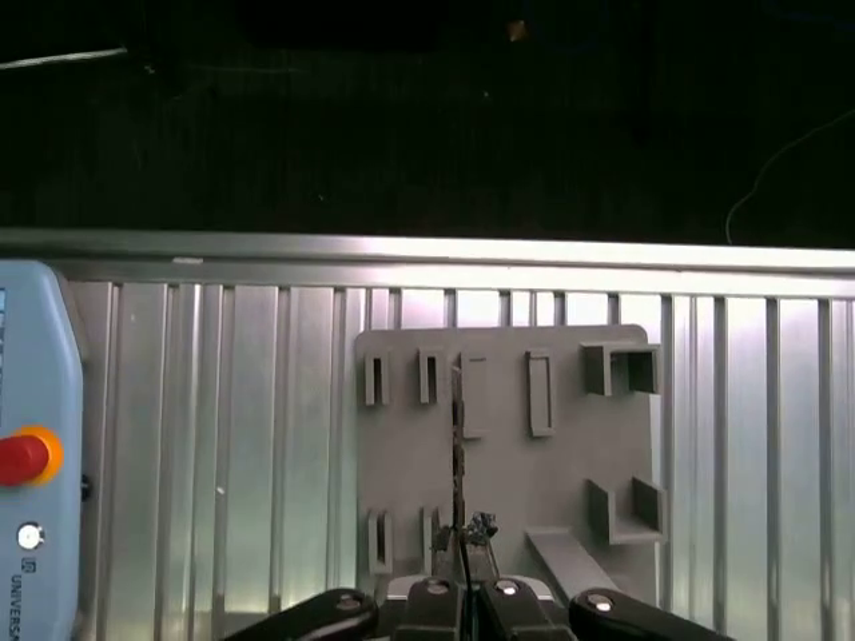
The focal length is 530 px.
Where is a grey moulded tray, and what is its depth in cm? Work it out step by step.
Position in the image: (556, 407)
Endpoints: (358, 466), (651, 463)
Span in the image = sqrt((651 - 358)^2 + (466 - 463)^2) = 293 px
Actual span: about 20.6 cm
Distance = focal length * actual span / span in the image = 530 * 20.6 / 293 = 37.3 cm
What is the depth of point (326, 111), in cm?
115.2
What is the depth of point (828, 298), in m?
0.39
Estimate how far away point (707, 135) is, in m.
1.18
